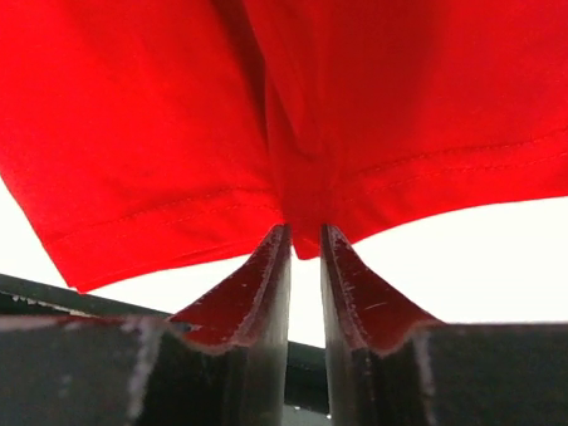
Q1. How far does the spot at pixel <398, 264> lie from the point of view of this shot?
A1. Approximately 7.2in.

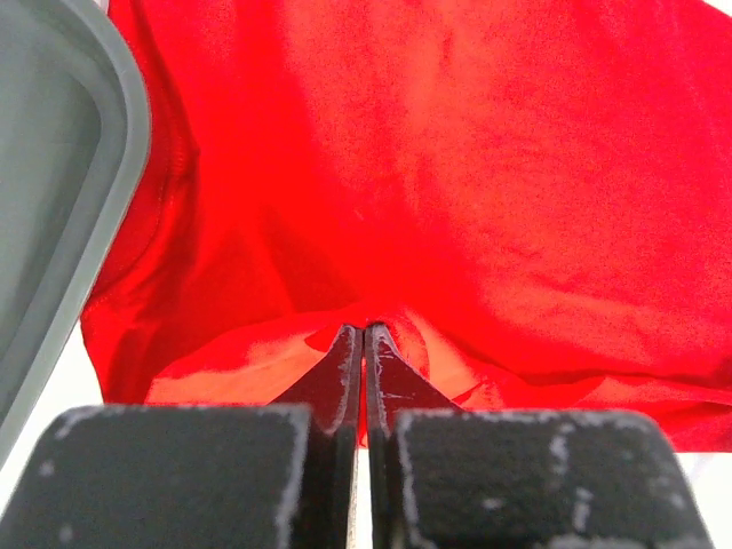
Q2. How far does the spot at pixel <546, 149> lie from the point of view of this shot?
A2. Approximately 12.2in.

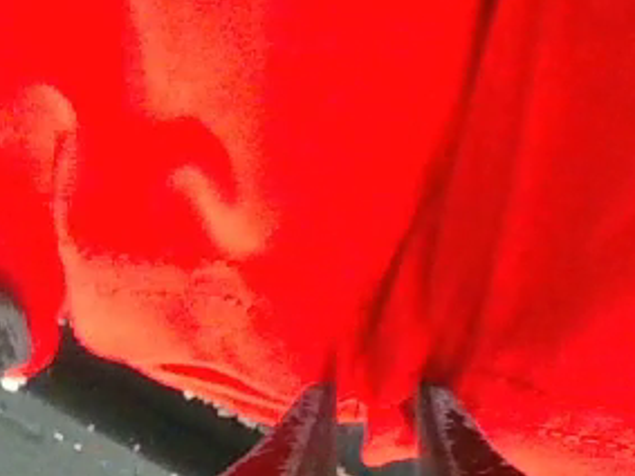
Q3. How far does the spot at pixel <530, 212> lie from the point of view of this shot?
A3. Approximately 4.9in.

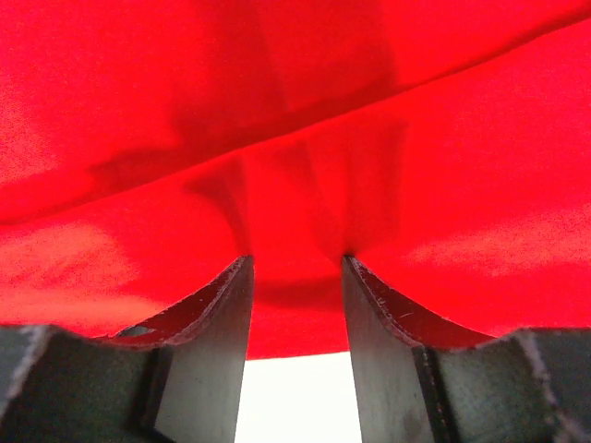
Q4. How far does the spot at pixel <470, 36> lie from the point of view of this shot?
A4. Approximately 3.9in.

